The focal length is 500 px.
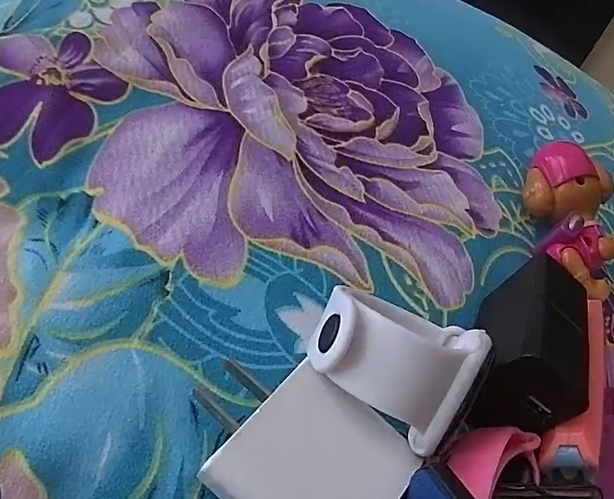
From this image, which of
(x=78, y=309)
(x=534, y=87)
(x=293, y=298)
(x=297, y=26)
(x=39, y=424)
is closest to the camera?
(x=39, y=424)

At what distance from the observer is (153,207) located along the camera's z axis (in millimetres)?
161

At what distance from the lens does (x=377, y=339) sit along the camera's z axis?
108mm

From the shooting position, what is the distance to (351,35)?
26.1cm

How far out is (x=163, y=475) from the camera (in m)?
0.12

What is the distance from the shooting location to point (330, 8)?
0.27 m

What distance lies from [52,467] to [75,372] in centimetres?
2.8

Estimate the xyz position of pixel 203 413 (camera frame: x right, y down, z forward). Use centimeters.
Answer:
(-2.7, 4.5, 12.8)

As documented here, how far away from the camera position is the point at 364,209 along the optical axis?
18.8cm

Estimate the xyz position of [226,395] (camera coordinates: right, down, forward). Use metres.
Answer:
(-0.022, 0.041, 0.133)

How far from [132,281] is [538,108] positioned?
0.855 ft

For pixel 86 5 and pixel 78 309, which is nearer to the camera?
pixel 78 309

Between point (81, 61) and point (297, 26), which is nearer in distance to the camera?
point (81, 61)

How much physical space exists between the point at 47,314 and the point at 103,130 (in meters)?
0.08

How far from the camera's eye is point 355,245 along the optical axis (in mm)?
177

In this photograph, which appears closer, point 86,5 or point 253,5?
point 86,5

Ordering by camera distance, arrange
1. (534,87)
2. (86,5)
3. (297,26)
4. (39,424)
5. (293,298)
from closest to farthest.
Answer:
1. (39,424)
2. (293,298)
3. (86,5)
4. (297,26)
5. (534,87)

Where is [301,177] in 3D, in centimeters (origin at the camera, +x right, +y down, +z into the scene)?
(-0.1, -2.7, 18.8)

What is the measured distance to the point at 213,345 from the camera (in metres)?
0.14

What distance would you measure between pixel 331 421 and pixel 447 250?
100 mm

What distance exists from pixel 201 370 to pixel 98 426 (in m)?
0.03

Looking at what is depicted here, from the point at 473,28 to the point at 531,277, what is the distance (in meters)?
0.23

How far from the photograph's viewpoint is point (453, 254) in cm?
19.0
